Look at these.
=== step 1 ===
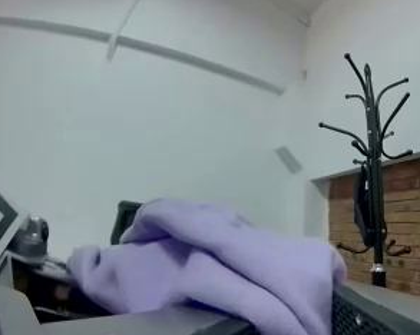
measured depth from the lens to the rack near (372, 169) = 552mm.
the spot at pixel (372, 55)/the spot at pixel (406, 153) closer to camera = The spot at pixel (406, 153).
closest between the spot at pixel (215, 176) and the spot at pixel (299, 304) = The spot at pixel (299, 304).
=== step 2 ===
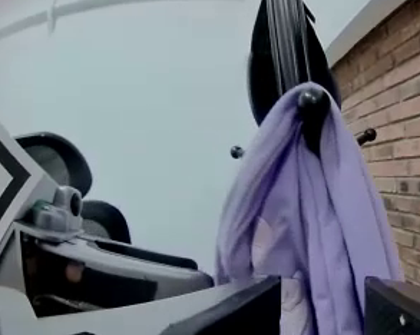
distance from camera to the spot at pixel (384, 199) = 550mm.
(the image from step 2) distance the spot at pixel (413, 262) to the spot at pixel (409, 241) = 73mm.
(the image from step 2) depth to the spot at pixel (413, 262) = 415mm.
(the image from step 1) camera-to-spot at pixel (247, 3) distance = 1677mm.
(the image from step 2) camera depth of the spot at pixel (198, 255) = 1148mm.
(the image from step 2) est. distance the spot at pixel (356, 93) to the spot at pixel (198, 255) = 1079mm.
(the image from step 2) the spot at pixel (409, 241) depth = 436mm.
